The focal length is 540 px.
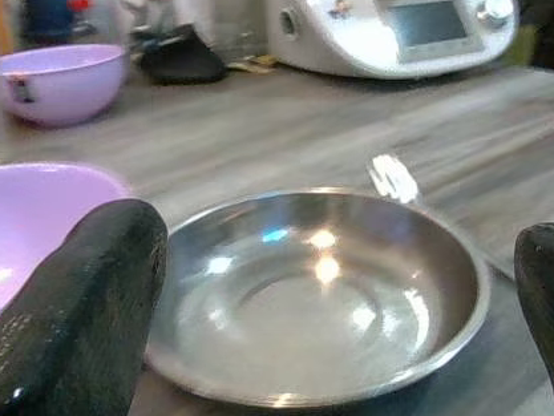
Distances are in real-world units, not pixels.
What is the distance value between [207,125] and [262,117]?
55 mm

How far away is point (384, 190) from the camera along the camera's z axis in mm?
373

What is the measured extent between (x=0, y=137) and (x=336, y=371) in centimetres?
30.6

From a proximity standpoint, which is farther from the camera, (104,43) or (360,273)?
(104,43)

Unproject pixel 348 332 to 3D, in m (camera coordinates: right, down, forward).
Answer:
(0.033, 0.057, 0.246)

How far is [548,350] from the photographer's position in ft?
0.29

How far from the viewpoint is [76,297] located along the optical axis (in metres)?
0.07

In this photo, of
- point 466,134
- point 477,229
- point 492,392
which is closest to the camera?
point 492,392

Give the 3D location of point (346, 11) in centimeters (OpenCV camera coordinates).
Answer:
(7.6, -21.5, 58.5)

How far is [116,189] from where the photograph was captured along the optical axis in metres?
0.26

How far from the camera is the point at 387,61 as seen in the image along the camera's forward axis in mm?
581

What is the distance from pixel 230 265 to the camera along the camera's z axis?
0.923 feet

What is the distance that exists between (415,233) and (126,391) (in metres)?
0.22

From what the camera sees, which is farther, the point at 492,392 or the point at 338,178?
the point at 338,178

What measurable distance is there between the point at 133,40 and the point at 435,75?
373 millimetres

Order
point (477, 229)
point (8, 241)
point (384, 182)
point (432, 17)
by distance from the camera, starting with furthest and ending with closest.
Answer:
point (432, 17), point (384, 182), point (477, 229), point (8, 241)

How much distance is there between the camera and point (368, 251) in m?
0.29

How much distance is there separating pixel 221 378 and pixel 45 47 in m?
0.55

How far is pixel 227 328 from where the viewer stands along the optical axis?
25.0 cm

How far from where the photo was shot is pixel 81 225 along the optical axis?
8.7 cm

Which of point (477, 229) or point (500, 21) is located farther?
point (500, 21)

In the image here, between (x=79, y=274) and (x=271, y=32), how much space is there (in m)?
0.67

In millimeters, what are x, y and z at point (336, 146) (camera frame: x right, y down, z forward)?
(51, -52, 457)
